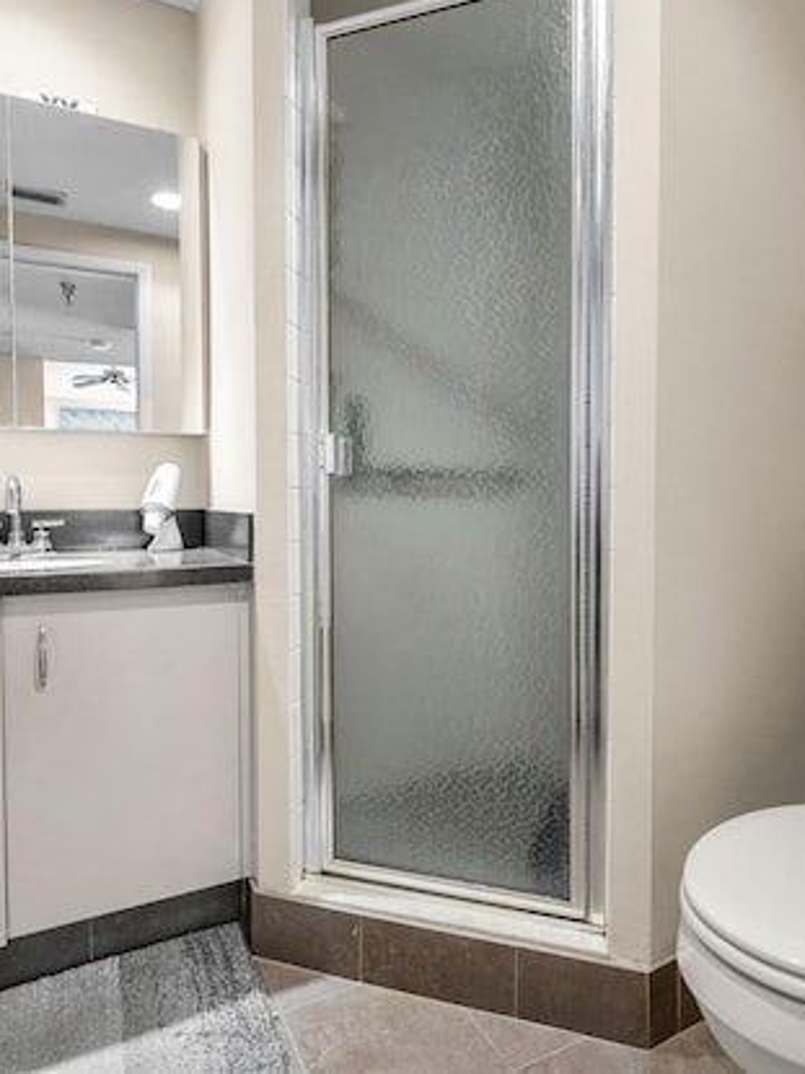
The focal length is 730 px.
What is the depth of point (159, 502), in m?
1.939
